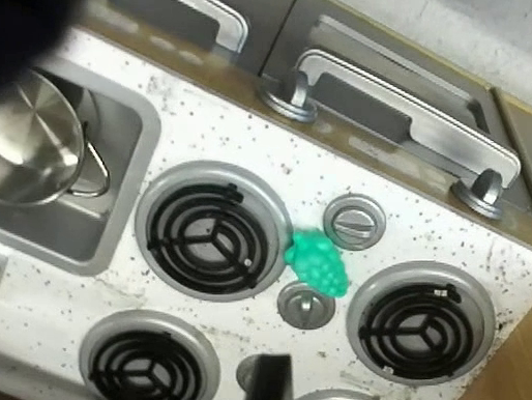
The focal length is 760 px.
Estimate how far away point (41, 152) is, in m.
0.632
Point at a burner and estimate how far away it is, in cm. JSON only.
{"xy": [211, 243], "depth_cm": 65.4}
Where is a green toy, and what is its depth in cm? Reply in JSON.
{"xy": [318, 263], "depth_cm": 62.5}
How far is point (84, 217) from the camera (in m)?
0.655
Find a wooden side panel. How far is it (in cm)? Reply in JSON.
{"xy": [524, 393], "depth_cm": 64.0}
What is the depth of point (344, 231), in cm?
63.7
